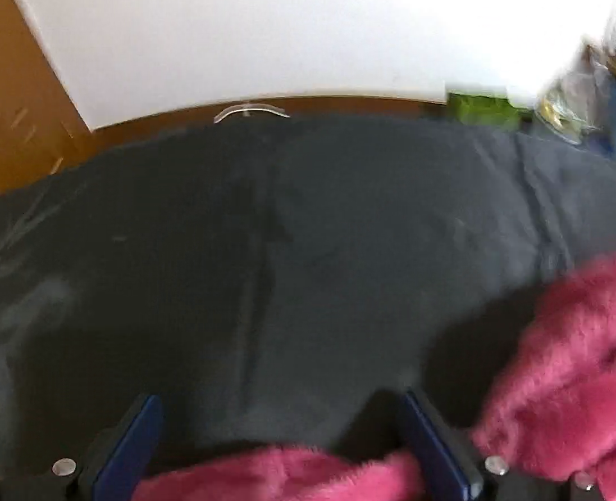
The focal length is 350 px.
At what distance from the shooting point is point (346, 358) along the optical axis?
0.129 metres

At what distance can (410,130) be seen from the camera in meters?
0.202

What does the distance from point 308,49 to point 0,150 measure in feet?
3.530

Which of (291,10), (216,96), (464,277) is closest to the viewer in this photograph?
(464,277)

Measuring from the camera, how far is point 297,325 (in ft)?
0.451

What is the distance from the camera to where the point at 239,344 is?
0.134 m

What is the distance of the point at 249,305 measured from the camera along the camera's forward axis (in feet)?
0.471

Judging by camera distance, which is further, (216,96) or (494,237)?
(216,96)

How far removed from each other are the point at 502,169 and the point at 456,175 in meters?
0.036

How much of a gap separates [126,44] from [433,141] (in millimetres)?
1227

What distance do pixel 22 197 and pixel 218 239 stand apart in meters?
0.185

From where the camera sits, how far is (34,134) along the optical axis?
0.903 metres

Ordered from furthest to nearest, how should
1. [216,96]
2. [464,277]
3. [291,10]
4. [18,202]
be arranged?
[216,96] > [291,10] > [18,202] > [464,277]

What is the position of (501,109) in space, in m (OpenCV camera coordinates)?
(0.732, -0.555, 1.088)

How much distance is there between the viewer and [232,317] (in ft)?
0.461

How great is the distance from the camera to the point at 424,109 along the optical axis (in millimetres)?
1253

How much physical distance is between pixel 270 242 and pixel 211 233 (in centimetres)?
3.0

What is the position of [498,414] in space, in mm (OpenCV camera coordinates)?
(64, 50, 92)

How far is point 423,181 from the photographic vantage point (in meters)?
0.179

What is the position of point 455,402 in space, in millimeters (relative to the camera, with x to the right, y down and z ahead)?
(59, 56, 117)

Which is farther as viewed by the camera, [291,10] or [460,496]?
[291,10]

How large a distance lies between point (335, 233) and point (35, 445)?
0.180 metres

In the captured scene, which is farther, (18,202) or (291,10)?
(291,10)
